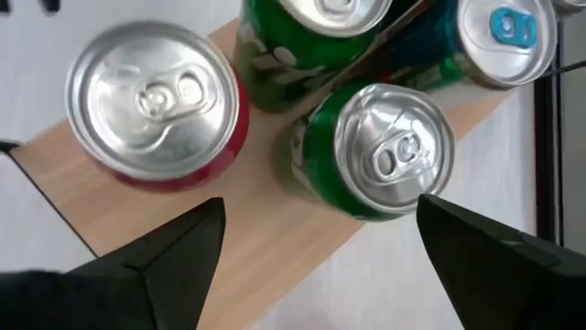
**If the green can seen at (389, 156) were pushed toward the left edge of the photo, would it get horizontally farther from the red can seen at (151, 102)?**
no

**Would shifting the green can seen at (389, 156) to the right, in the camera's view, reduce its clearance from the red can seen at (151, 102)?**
no

